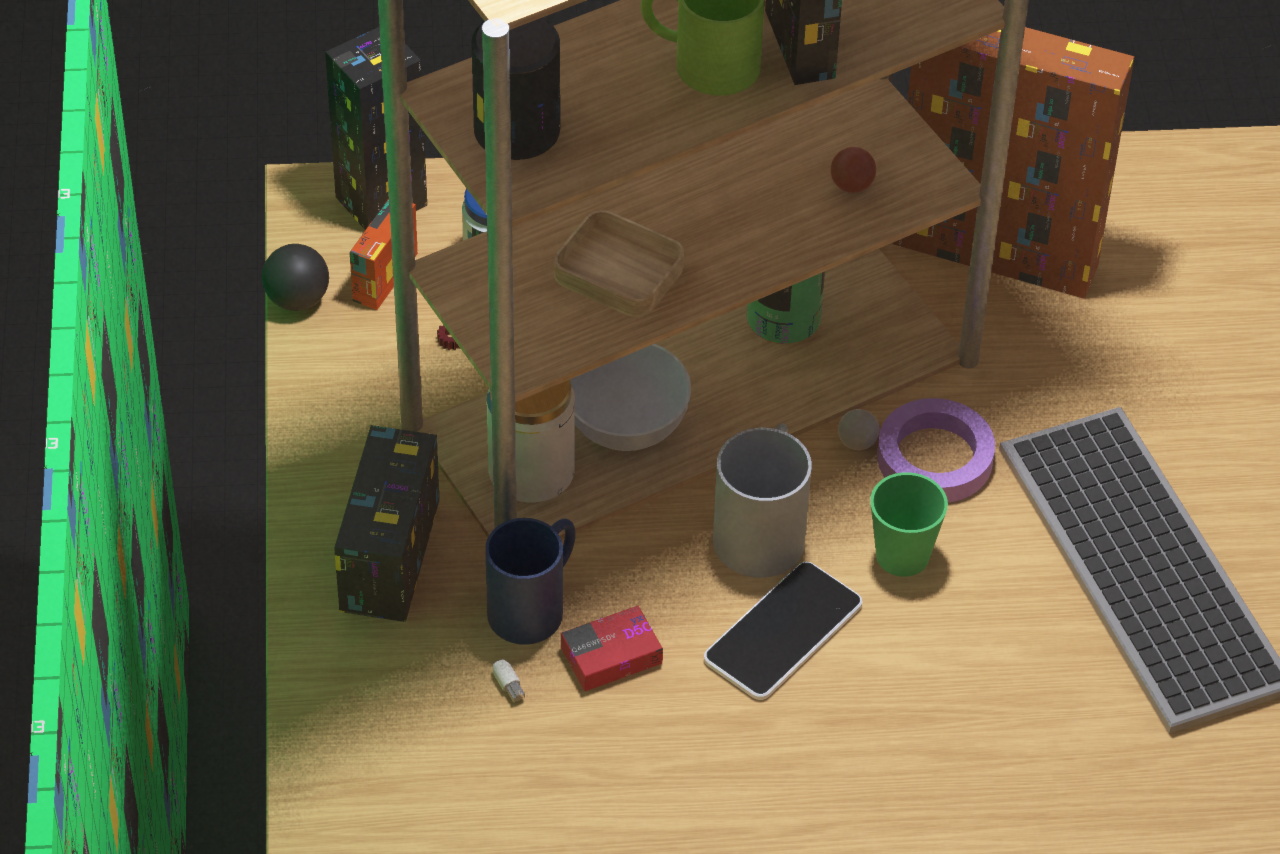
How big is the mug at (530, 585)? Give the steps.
Physical span ≈ 11.6 cm
Endpoints: (530, 518), (530, 643)
Apparent span = 643 - 518 = 125 px
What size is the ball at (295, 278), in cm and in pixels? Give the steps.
Physical span ≈ 6.5 cm
Endpoints: (295, 244), (295, 310)
Apparent span = 310 - 244 = 66 px
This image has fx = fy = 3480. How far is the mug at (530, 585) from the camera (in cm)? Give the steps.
Depth = focal length × physical span / apparent span = 3480 × 11.6 / 125 = 322.9 cm
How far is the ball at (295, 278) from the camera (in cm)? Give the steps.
Depth = focal length × physical span / apparent span = 3480 × 6.5 / 66 = 342.7 cm
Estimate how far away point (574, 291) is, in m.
3.17
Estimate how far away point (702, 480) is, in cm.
333.5
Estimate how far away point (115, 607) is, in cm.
323.8
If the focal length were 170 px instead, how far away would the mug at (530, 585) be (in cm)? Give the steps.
Depth = focal length × physical span / apparent span = 170 × 11.6 / 125 = 15.8 cm
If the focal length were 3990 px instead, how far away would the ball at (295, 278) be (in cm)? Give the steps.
Depth = focal length × physical span / apparent span = 3990 × 6.5 / 66 = 393.0 cm
